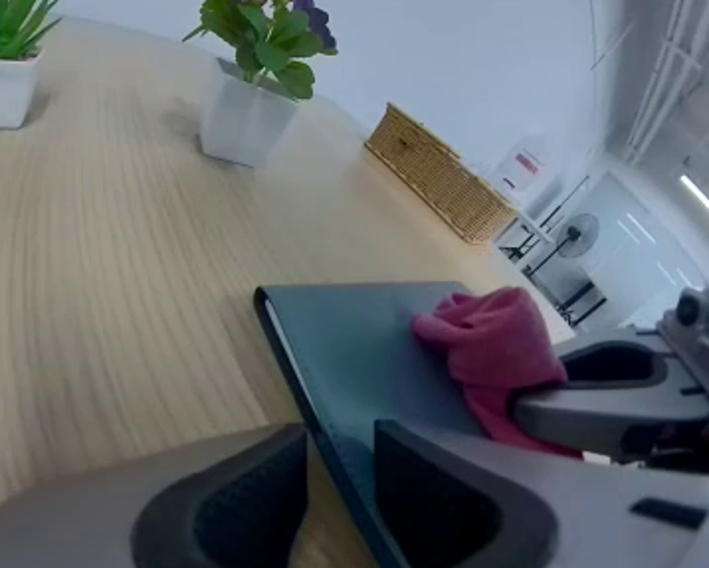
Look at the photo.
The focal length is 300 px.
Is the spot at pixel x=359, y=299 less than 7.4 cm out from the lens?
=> No
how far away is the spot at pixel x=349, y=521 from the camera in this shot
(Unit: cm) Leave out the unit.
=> 9.7
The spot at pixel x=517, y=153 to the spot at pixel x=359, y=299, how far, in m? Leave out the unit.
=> 2.422
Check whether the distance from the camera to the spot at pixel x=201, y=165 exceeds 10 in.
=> No
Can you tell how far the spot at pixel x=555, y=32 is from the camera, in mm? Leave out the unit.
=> 1212
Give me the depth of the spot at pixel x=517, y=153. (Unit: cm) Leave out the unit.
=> 200.5
